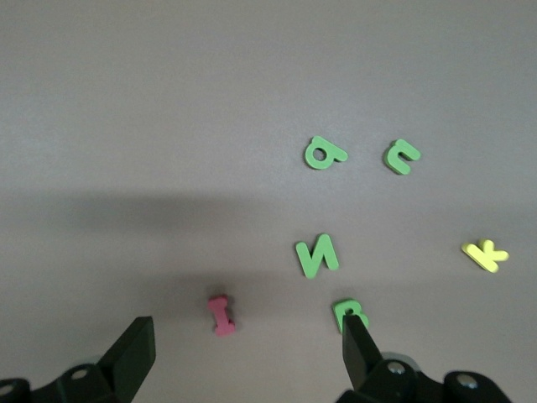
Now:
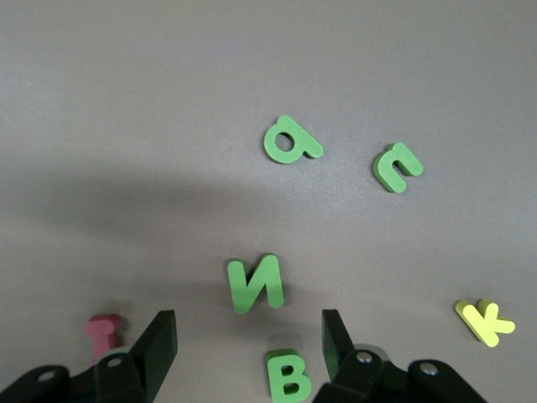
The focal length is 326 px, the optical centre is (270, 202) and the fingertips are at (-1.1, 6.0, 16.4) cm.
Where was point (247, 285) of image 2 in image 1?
[311, 258]
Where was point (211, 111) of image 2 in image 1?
[264, 142]
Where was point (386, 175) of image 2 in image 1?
[394, 163]
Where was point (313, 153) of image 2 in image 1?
[340, 158]
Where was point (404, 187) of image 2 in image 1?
[409, 169]
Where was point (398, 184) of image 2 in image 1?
[404, 168]
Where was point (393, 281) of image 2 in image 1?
[413, 237]
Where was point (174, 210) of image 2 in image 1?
[250, 215]
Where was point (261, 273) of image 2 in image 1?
[319, 248]
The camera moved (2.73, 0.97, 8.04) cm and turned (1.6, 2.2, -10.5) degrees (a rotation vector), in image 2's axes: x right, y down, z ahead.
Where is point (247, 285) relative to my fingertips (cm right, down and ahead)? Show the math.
Match in image 1: (311, 258)
Lens distortion: small
Corrected for the turn = (311, 258) rotated by (-1.6, -2.2, 10.5) degrees = (287, 273)
Disparity in x = 287 - 247 = 40 px
Pixels from centre = 287 - 270 = 17 px
Depth = (focal length * move right - pixels from centre * move ahead) / disparity = (326 * 2.73 - 17 * 8.04) / 40 = (889.98 - 136.68) / 40 = 753.3 / 40 = 18.8 cm
Right of the camera = (x - centre x) * depth / focal length = (247 - 270) * 18.8 / 326 = -1.3 cm
Down from the camera = (y - centre y) * depth / focal length = (285 - 202) * 18.8 / 326 = 4.8 cm
From the fingertips = (right, down, depth) - fingertips = (-1.3, 4.8, 18.8) - (-1.1, 6.0, 16.4) = (-0.2, -1.2, 2.4) cm
Between the fingers? no
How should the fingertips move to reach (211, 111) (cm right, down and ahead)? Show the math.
Match in image 1: (264, 142)
Lens distortion: small
Corrected for the turn = (264, 142) rotated by (-1.6, -2.2, 10.5) degrees = (262, 150)
Disparity in x = 262 - 211 = 51 px
Pixels from centre = 262 - 270 = -8 px
Depth = (focal length * move right - pixels from centre * move ahead) / disparity = (326 * 2.73 - (-8) * 8.04) / 51 = (889.98 - (-64.32)) / 51 = 954.3 / 51 = 18.7 cm
Right of the camera = (x - centre x) * depth / focal length = (211 - 270) * 18.7 / 326 = -3.4 cm
Down from the camera = (y - centre y) * depth / focal length = (111 - 202) * 18.7 / 326 = -5.2 cm
From the fingertips = (right, down, depth) - fingertips = (-3.4, -5.2, 18.7) - (-1.1, 6.0, 16.4) = (-2.3, -11.2, 2.3) cm
Between the fingers? no
